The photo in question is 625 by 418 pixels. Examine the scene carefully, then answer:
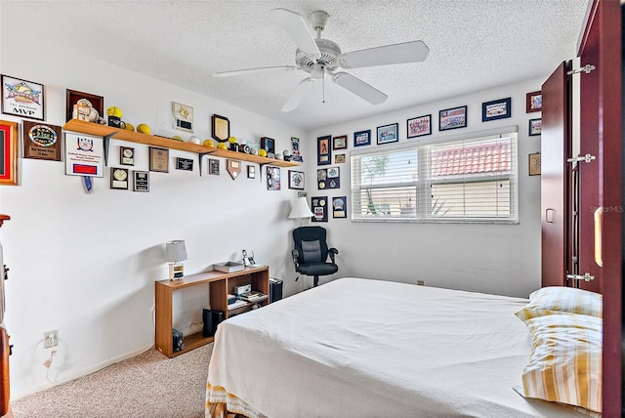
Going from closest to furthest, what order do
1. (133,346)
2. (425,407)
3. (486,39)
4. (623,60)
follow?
(623,60)
(425,407)
(486,39)
(133,346)

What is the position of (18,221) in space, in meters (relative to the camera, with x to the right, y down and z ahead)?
(-2.03, 0.08, 2.05)

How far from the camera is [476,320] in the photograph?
175 cm

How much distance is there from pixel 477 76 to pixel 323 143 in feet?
7.18

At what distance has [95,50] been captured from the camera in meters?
2.30

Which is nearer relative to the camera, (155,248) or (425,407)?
(425,407)

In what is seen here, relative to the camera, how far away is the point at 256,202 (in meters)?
3.83

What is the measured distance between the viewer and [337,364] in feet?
4.14

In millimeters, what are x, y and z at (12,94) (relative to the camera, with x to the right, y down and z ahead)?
(-2047, -782, 2023)

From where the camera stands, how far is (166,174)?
9.48 ft

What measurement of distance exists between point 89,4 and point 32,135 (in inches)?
39.6

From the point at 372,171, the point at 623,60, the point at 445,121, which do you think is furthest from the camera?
the point at 372,171

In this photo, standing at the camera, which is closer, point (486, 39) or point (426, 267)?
point (486, 39)

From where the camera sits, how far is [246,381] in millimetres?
1496

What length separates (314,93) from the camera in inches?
124

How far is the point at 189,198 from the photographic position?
3.08m

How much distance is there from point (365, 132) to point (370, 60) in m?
2.32

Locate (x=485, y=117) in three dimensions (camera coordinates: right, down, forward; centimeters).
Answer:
(187, -99, 321)

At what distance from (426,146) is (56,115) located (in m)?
3.58

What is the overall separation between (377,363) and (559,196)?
183cm

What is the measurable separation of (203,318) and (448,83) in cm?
343

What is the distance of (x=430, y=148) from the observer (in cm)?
359
